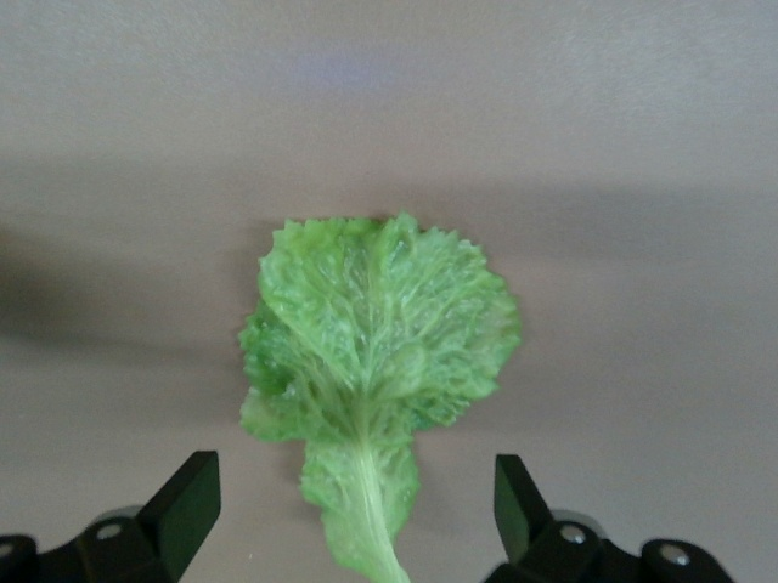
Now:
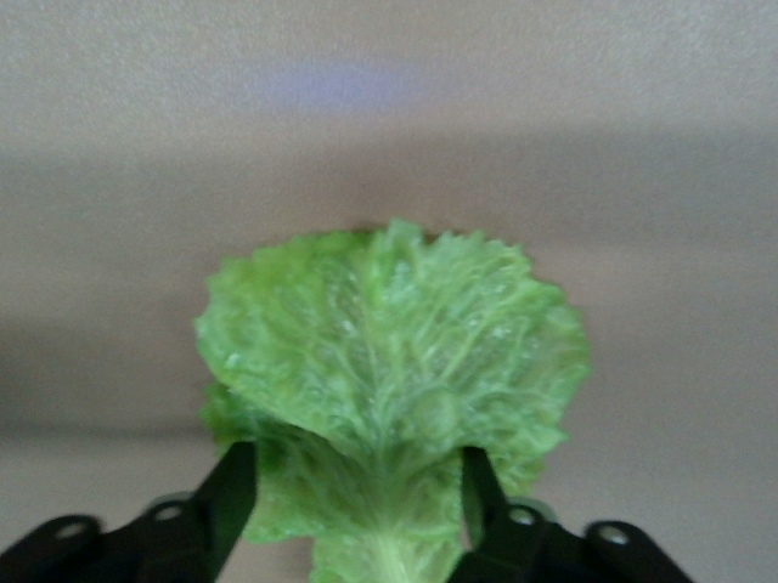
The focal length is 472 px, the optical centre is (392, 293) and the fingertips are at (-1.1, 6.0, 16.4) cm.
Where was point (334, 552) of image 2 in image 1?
[322, 451]
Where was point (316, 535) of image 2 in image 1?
[310, 438]
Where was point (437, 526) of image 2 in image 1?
[397, 437]
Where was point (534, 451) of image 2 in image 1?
[476, 395]
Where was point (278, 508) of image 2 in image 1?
[284, 418]
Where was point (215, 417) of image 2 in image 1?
[249, 341]
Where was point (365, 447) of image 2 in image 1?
[356, 378]
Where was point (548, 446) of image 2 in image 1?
[486, 392]
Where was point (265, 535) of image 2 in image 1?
[273, 435]
